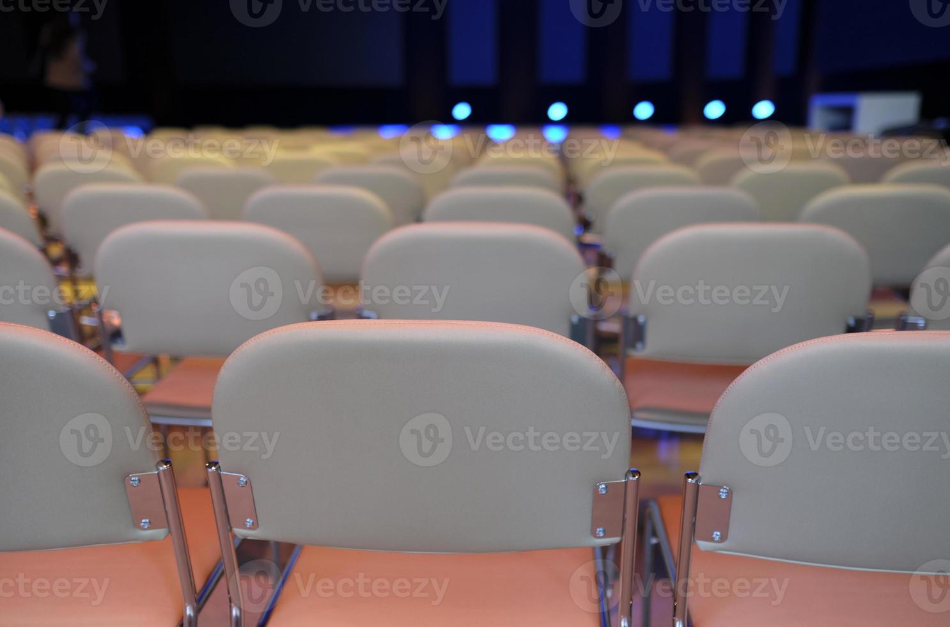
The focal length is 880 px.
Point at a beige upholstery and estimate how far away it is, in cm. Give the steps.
Pixel: (433, 404)
Edge pixels: (217, 423), (627, 446)
Size in the image = √((627 - 217)² + (446 - 423)²) = 411 px
Actual size ≈ 42.5 cm
Depth = focal length · actual size / size in the image = 880 · 42.5 / 411 = 91.0 cm
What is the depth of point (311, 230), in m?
1.901
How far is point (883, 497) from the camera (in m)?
0.904
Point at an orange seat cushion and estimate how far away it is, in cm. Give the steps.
Pixel: (676, 384)
Edge pixels: (623, 386), (745, 369)
Size in the image = √((745 - 623)² + (386 - 369)²) = 123 px
Actual size ≈ 21.4 cm
Depth = focal length · actual size / size in the image = 880 · 21.4 / 123 = 153.1 cm
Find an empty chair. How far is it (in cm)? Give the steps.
Pixel: (731, 309)
Edge pixels: (624, 370), (854, 240)
Size in the image = √((854 - 624)² + (370 - 240)²) = 264 px
Actual size ≈ 40.8 cm
Depth = focal length · actual size / size in the image = 880 · 40.8 / 264 = 136.0 cm
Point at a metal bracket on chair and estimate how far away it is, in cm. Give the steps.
Pixel: (146, 501)
Edge pixels: (138, 473), (153, 530)
Size in the image = √((153 - 138)² + (530 - 473)²) = 59 px
Actual size ≈ 6.5 cm
Depth = focal length · actual size / size in the image = 880 · 6.5 / 59 = 96.9 cm
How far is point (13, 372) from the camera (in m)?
0.890
